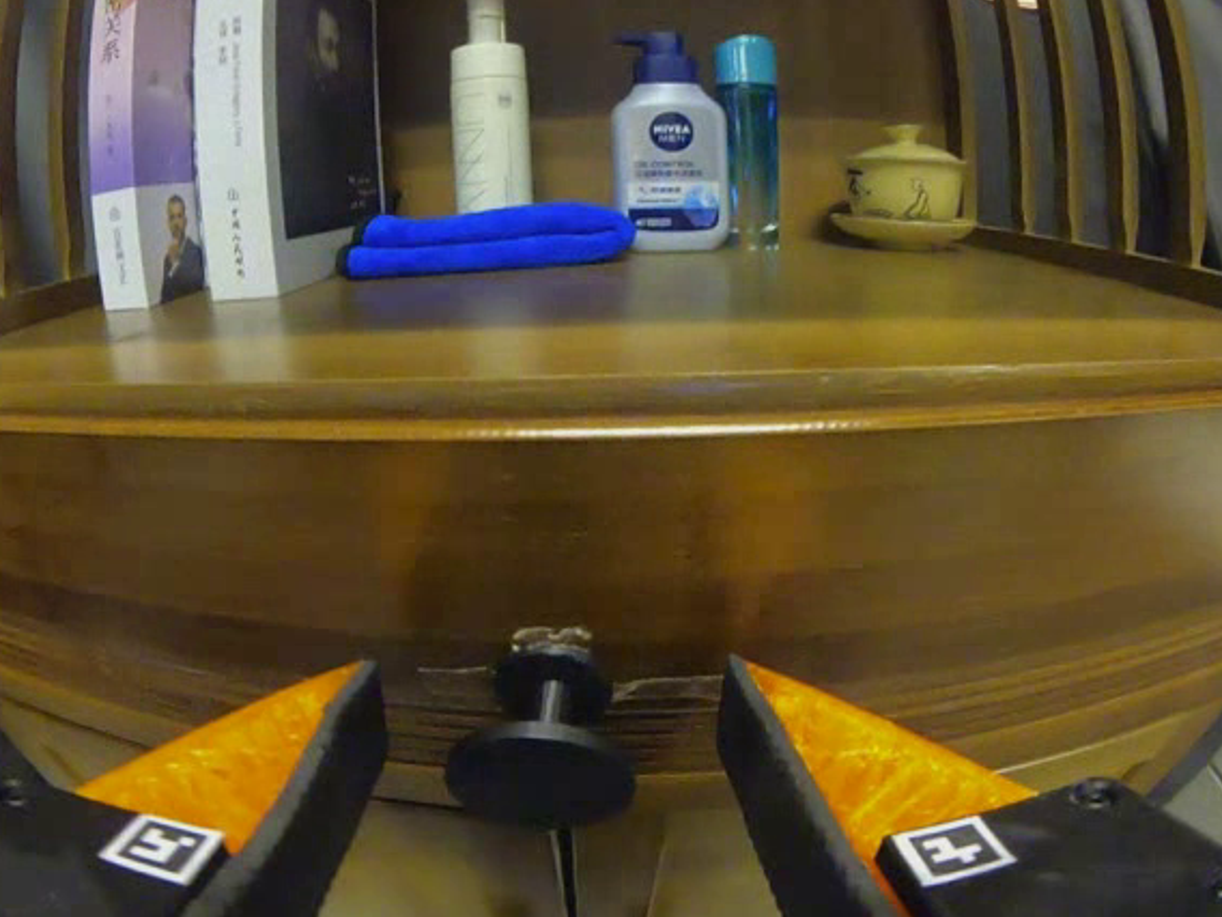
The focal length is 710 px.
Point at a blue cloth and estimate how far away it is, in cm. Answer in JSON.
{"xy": [538, 233], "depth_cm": 31.8}
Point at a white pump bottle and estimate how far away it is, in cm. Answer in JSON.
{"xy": [491, 119], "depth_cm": 34.9}
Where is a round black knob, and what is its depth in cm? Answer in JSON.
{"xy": [538, 771], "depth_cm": 11.4}
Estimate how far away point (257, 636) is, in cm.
15.4
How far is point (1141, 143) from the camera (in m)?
0.230
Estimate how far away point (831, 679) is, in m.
0.147
